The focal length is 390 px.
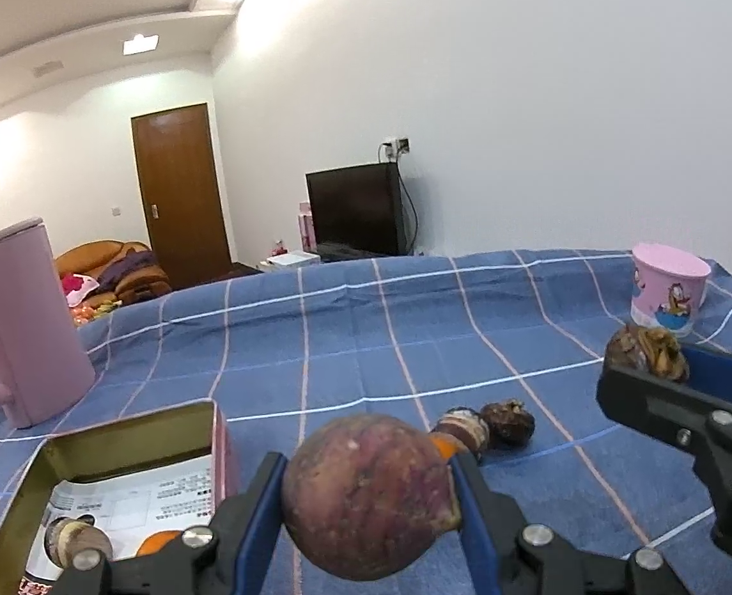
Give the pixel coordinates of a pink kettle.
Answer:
[12,328]

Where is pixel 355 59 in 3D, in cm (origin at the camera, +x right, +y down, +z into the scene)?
(-5.4, -126.7, 179.1)

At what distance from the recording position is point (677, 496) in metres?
0.15

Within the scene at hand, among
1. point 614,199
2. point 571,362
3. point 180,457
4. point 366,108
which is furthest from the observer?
point 366,108

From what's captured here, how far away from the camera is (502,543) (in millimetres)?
67

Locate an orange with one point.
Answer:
(445,446)

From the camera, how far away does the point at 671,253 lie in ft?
1.18

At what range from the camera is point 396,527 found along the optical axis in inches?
3.19

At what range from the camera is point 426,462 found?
9.3 centimetres

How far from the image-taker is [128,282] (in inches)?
111.92

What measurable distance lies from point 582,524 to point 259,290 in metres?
0.40

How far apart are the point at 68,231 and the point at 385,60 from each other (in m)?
3.55

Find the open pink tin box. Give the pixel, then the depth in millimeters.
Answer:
[124,437], 221 millimeters

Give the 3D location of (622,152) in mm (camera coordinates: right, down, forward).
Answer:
(735, -457, 906)

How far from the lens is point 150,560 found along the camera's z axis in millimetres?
61

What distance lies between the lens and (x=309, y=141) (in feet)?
7.90

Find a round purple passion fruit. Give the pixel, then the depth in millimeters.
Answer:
[370,494], 83 millimeters

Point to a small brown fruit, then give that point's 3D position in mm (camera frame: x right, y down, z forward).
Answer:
[76, 540], at (-156, 119, 133)

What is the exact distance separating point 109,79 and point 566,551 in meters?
4.89

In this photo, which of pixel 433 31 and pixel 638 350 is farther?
pixel 433 31

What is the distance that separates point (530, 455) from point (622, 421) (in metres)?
0.13

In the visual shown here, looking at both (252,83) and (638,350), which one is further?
(252,83)
